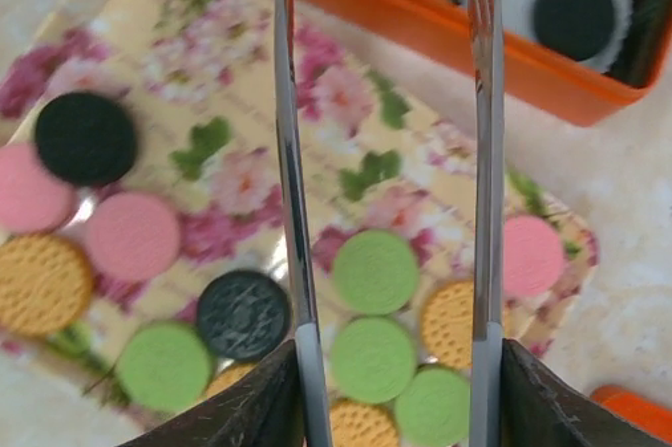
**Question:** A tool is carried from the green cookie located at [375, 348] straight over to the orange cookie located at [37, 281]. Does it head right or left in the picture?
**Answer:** left

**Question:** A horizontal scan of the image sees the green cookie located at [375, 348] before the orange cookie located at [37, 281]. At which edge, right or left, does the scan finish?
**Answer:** left

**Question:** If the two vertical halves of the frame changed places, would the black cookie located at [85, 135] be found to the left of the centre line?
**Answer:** no

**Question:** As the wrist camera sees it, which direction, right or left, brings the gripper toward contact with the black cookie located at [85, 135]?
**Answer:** left

